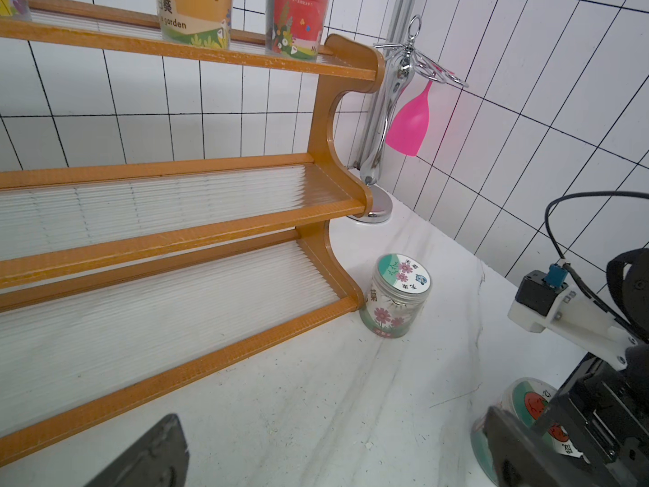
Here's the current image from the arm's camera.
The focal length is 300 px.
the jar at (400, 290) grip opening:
7.0 cm.
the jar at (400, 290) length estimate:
11.1 cm.
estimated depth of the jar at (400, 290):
39.2 cm.
